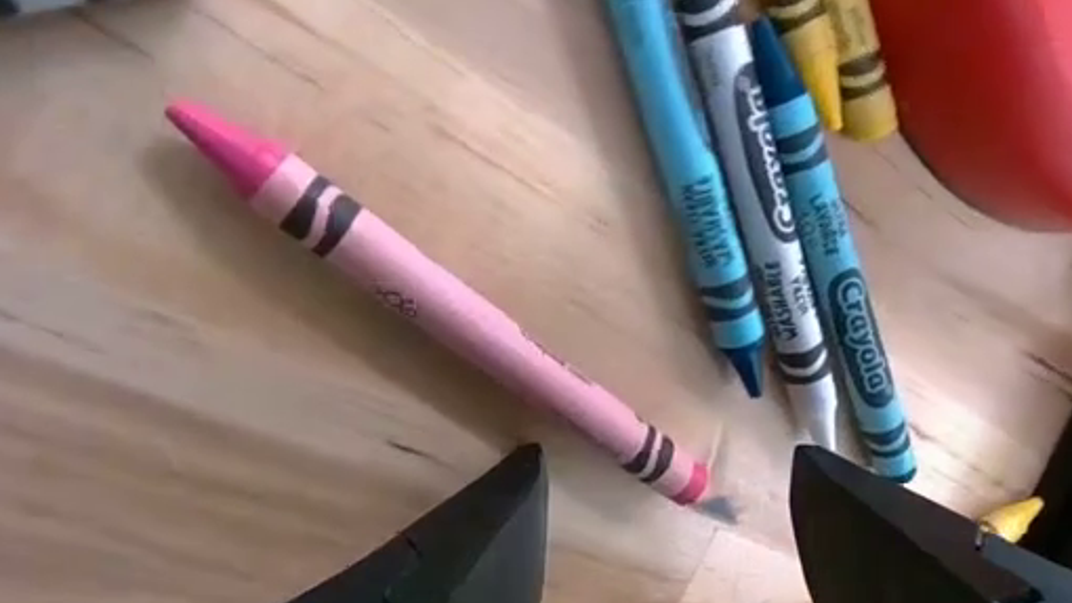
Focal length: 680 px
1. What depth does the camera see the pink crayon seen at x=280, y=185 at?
about 8.1 cm
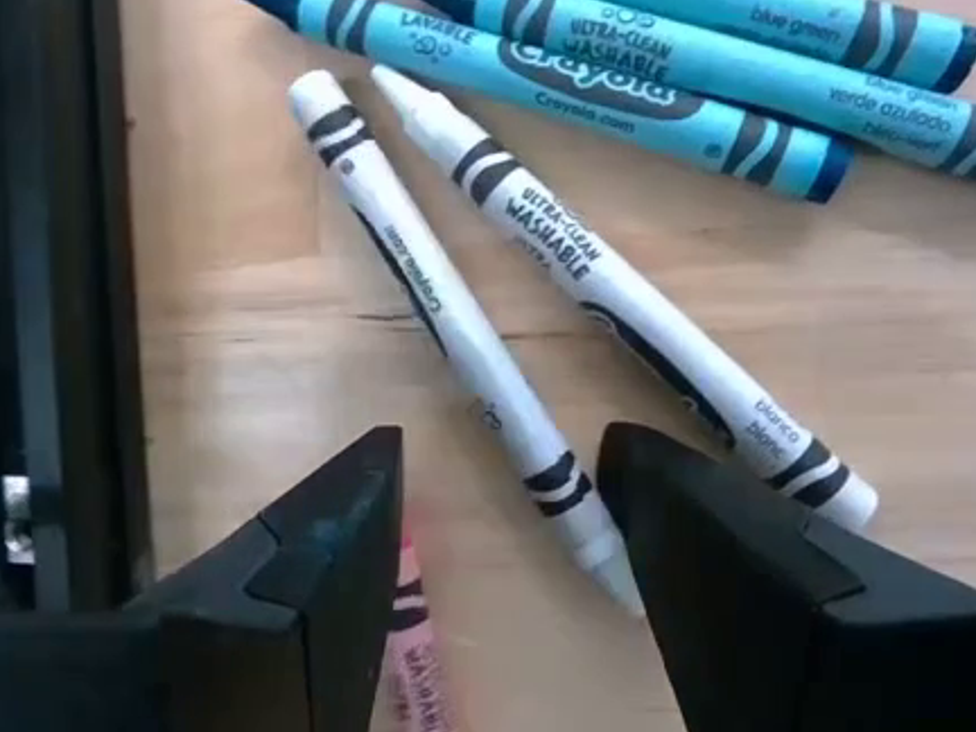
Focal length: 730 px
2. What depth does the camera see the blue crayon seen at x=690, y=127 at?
about 9.7 cm
